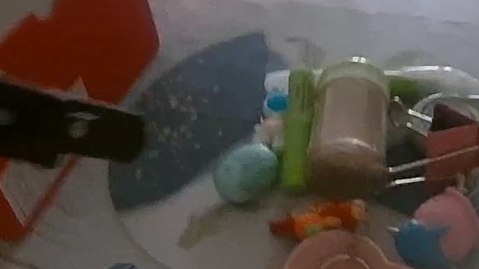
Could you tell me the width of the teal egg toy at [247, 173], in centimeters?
Close to 3.9cm.

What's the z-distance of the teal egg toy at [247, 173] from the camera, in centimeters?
Somewhere near 31.6cm.

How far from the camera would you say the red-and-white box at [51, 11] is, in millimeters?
I'd say 315mm.

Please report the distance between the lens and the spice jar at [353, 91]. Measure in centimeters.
It's roughly 32.5cm from the lens.

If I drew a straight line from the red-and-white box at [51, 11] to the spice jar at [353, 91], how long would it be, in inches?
About 7.5in apart.

